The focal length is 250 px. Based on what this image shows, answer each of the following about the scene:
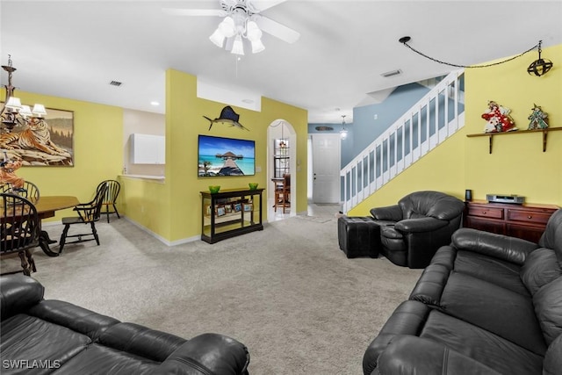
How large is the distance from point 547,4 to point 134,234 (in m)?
6.22

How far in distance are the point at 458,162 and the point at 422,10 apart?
2.25 metres

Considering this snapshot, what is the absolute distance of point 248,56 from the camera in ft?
11.5

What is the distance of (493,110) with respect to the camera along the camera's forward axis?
3367 millimetres

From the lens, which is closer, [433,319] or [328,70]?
[433,319]

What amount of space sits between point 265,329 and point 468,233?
2.03 meters

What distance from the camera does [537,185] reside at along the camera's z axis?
10.4 feet

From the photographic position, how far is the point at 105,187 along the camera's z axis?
14.0ft

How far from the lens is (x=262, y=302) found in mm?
2264

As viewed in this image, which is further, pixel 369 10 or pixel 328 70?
pixel 328 70

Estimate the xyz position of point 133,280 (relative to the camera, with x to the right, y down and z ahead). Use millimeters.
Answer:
(-1601, 1007, 2703)

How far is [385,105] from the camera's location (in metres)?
5.55

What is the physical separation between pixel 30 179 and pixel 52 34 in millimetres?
3704

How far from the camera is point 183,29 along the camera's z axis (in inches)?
110

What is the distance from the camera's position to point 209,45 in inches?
124

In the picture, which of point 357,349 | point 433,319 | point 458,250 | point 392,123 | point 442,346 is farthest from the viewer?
point 392,123

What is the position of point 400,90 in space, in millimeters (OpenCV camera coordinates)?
(2528, -2037, 5270)

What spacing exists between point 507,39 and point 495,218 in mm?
2188

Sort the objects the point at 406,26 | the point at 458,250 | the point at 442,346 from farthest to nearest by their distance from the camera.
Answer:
the point at 406,26 → the point at 458,250 → the point at 442,346

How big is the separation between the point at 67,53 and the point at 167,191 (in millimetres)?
2260

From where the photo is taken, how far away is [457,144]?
3750 millimetres

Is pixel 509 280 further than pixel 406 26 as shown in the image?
No

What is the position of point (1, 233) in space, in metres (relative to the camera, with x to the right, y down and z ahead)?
(-2.75, 0.45, 2.46)
